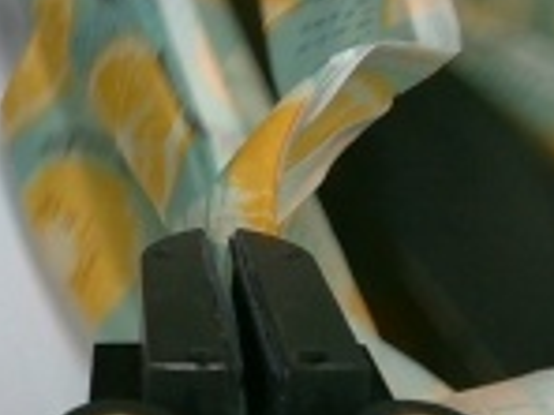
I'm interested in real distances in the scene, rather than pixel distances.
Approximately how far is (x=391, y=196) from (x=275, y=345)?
122 mm

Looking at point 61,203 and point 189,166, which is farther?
point 61,203

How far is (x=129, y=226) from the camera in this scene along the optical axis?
8.06 inches

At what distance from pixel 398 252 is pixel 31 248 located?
101 millimetres

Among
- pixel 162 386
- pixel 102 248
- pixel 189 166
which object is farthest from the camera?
pixel 102 248

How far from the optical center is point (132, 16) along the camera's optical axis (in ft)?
0.647

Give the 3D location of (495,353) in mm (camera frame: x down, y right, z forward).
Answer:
(31, 45, 179)

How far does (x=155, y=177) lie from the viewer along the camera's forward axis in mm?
190

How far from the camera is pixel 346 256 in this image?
0.191 m

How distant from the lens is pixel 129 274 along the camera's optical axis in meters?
0.201

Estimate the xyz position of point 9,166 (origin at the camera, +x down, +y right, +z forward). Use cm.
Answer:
(-1.3, -8.1, 23.9)

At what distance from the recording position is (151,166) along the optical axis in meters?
0.190

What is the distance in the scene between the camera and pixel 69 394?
0.196m

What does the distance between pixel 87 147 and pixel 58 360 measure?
0.058 m

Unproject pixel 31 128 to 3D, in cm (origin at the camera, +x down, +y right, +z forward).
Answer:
(-2.3, -7.1, 23.1)

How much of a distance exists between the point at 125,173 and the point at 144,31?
37 mm

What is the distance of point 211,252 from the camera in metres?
0.106

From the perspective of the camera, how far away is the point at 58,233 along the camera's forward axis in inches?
8.45

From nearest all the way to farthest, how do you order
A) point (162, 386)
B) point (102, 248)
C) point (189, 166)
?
point (162, 386)
point (189, 166)
point (102, 248)

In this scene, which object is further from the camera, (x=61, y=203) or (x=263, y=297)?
(x=61, y=203)

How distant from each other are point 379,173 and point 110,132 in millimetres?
68
